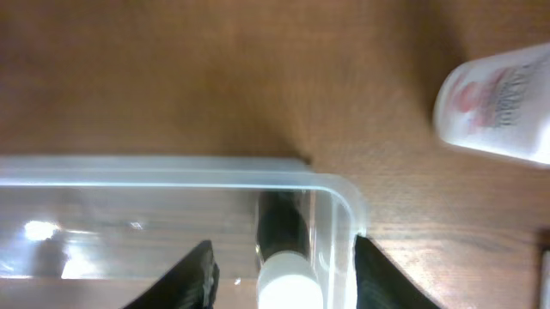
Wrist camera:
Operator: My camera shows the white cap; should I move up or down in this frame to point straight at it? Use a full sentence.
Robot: In my own camera frame, to point at the white cap I have to go down.
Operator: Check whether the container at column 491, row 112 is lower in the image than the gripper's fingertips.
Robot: No.
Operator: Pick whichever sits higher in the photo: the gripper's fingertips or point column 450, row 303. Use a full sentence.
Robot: The gripper's fingertips are higher in the photo.
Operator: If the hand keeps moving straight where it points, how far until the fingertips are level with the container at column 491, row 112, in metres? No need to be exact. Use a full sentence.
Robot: Measured along the approach axis, the fingertips are short of the container at column 491, row 112 by 0.09 m.
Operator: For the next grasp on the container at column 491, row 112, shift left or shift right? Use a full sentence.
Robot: The side of the gripper that the container at column 491, row 112 is on is the right.
